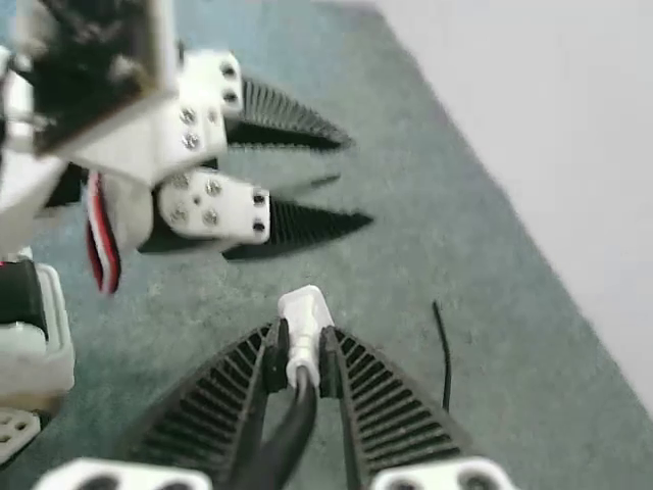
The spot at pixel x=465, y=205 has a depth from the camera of 0.539 m.
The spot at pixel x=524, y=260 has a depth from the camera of 0.527 m.
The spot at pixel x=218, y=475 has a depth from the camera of 0.076 m.
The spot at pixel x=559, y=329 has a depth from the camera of 0.489 m.
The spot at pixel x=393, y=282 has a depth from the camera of 0.435 m.
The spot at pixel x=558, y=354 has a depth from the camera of 0.468 m.
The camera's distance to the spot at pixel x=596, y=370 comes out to 0.478 m.
